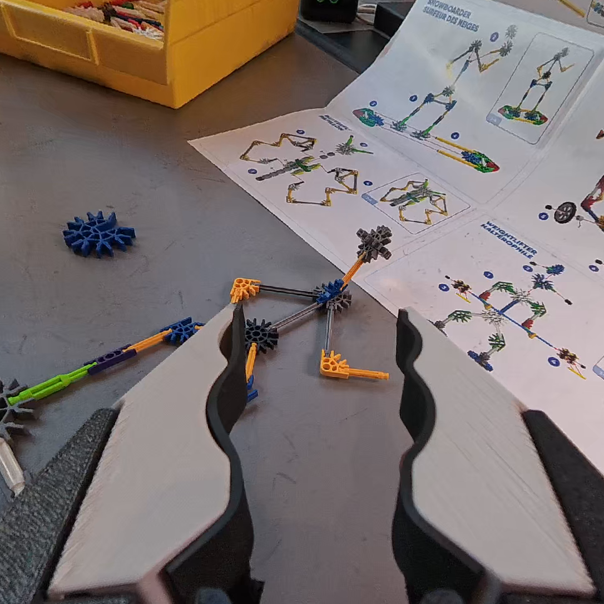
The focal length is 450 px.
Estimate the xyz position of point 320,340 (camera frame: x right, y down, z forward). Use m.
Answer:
(0.011, 0.023, 0.242)

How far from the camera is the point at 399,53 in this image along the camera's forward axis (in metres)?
0.44

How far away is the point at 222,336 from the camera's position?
119mm

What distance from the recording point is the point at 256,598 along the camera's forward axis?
0.15 meters

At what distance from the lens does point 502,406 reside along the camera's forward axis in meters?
0.09

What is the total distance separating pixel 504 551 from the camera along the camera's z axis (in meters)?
0.06

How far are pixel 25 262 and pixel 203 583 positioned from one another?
24.6cm

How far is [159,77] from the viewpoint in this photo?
14.88 inches

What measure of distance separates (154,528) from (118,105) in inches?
16.10

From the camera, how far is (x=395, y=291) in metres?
0.28

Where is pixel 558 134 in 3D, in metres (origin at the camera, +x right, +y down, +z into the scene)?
(0.196, -0.123, 0.349)

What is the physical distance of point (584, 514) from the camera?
65 millimetres

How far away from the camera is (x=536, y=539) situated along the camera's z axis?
2.44 inches

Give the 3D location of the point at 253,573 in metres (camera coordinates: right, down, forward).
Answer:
(-0.017, 0.101, 0.154)
